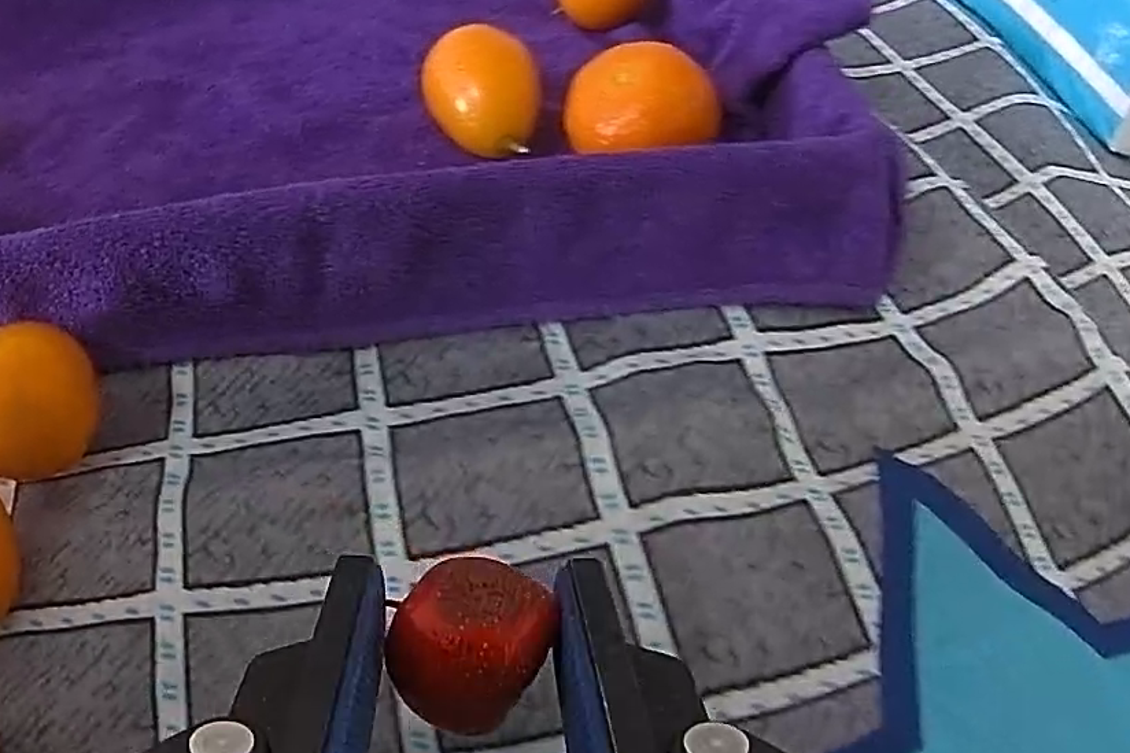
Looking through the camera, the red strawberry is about 4.3 inches away.
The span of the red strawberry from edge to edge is 0.8 inches.
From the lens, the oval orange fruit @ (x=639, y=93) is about 7.8 inches away.
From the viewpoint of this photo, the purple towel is 9.1 inches away.
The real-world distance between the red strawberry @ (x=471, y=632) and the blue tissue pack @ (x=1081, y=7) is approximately 11.8 inches.
